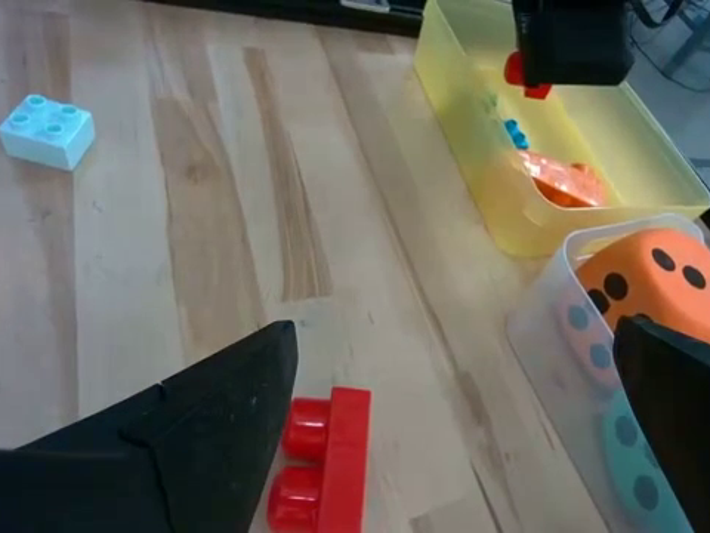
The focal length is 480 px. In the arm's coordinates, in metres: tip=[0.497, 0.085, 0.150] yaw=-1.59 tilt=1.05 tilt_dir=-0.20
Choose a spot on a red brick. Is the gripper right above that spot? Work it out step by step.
Red brick: at (323, 458)
Going straight down, the gripper lands at: (360, 481)
Error right in the image ≈ -0.016 m
Error up in the image ≈ 0.009 m
Image right, in the arm's axes = (cos(yaw), sin(yaw)) = (cos(-1.59), sin(-1.59)) = (-0.019, -1.000)
Image up, in the arm's axes = (-sin(yaw), cos(yaw)) = (1.000, -0.019)
Move = error right × image right + error up × image up = -0.016 × (-0.019, -1.000) + 0.009 × (1.000, -0.019) = (0.009, 0.016) m
Target = tip + move = (0.497, 0.085) + (0.009, 0.016) = (0.506, 0.101) m
Length of the move = √(0.009² + 0.016²) = 0.018 m
Lined up (within 0.02 m)? 0.018 < 0.02, so yes
